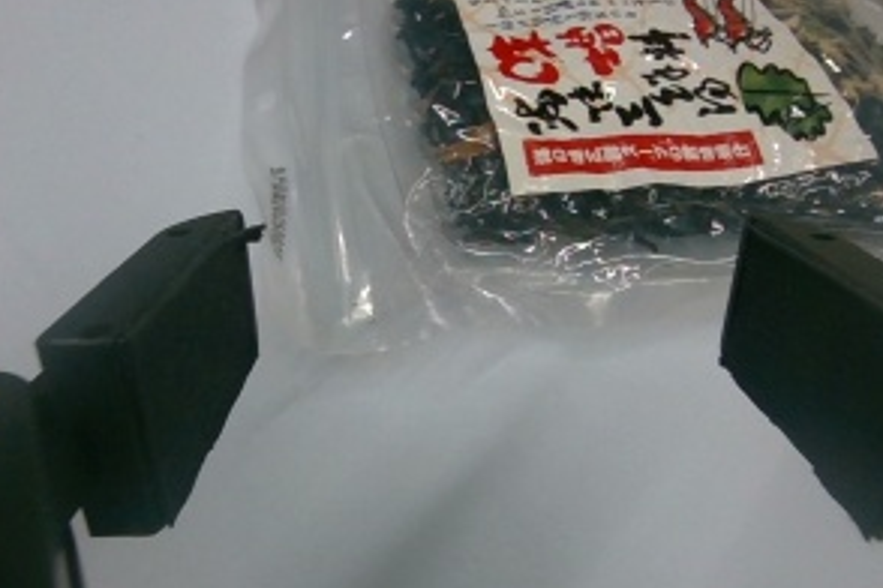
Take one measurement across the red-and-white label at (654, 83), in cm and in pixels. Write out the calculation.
True size: about 11.7 cm
Opposite edges: (488, 91), (824, 76)
Size in pixels = sqrt((824 - 488)^2 + (91 - 76)^2) = 336 px
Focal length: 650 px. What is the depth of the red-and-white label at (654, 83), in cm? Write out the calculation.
Depth = focal length * true size / size in pixels = 650 * 11.7 / 336 = 22.6 cm
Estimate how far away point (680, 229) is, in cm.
19.3
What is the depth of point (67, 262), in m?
0.183
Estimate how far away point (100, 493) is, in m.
0.074
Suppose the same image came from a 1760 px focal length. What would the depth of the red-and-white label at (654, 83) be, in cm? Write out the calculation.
Depth = focal length * true size / size in pixels = 1760 * 11.7 / 336 = 61.3 cm
